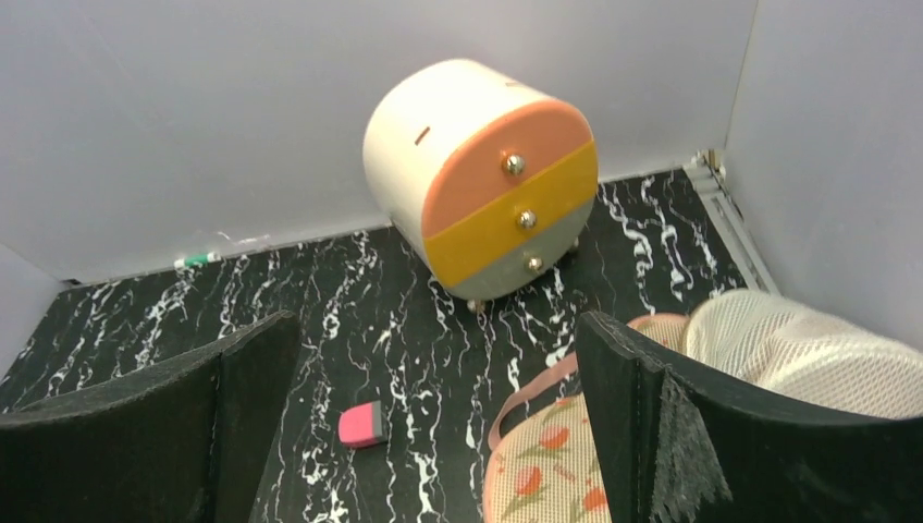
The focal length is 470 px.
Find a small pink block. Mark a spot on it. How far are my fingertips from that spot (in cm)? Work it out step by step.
Where the fingertips would meet: pixel (435, 321), depth ≈ 14.9 cm
Small pink block: pixel (364, 427), depth ≈ 52.6 cm
Ahead = object depth − fingertip depth = 52.6 − 14.9 = 37.7 cm
Right of the fingertips ≈ -10.1 cm
Down from the fingertips ≈ 16.3 cm
Distance = √(ahead² + right² + down²) = √(37.7² + (-10.1)² + 16.3²) = 42.3 cm
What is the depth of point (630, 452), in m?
0.105
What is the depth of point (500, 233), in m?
0.518
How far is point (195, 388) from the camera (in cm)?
8.8
